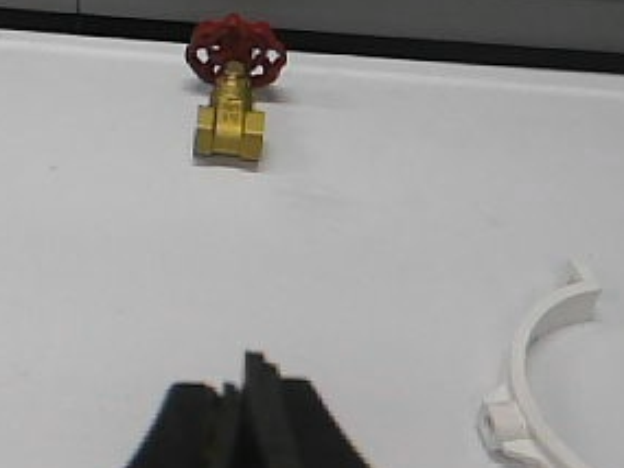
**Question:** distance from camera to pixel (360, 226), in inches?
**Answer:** approximately 20.0 in

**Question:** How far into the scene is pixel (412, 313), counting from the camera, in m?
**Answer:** approximately 0.473 m

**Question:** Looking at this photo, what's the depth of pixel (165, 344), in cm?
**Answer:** approximately 43.9 cm

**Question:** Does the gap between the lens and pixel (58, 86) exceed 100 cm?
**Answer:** no

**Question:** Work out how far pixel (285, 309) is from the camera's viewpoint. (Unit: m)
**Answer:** approximately 0.463 m

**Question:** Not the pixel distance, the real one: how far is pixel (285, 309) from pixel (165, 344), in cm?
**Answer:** approximately 5.6 cm

